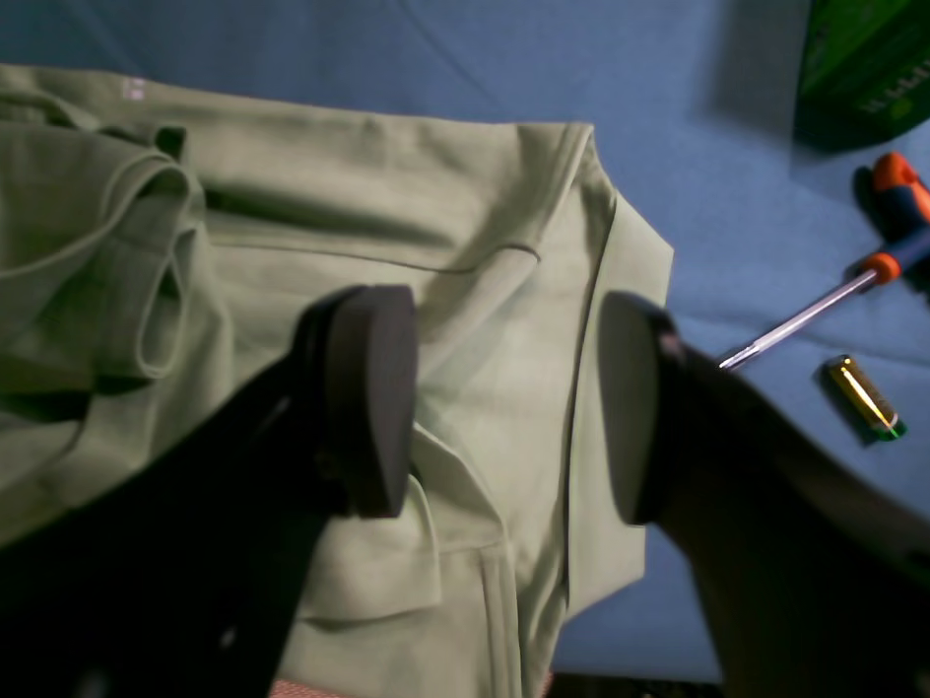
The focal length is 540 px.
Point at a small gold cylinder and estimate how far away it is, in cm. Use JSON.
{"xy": [861, 396], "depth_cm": 27.3}
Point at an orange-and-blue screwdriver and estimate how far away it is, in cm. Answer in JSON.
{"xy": [916, 243], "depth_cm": 29.4}
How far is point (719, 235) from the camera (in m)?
0.282
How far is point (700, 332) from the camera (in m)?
0.268
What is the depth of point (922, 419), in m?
0.292
